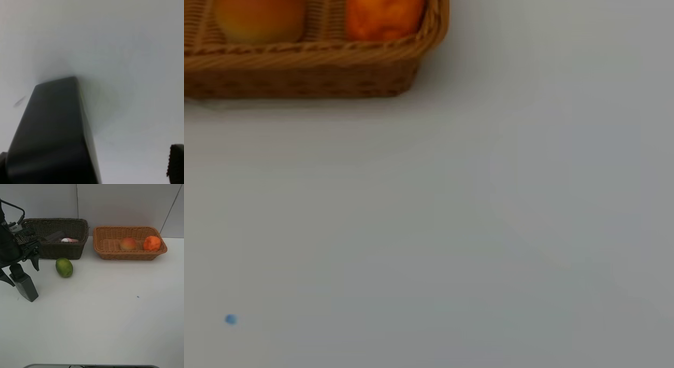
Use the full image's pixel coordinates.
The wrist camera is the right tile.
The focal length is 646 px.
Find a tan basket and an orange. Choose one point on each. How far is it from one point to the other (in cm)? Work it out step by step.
Tan basket: pixel (261, 78), depth ~ 45.8 cm
Orange: pixel (382, 9), depth ~ 44.3 cm
Gap in the image plane ~ 9.6 cm
Depth gap = 45.8 - 44.3 = 1.5 cm
Distance = sqrt(gap in the image plane**2 + depth gap**2) = sqrt(9.6**2 + 1.5**2) = 9.7 cm
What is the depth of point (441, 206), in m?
0.442
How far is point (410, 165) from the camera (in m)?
0.462
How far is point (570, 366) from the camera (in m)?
0.379
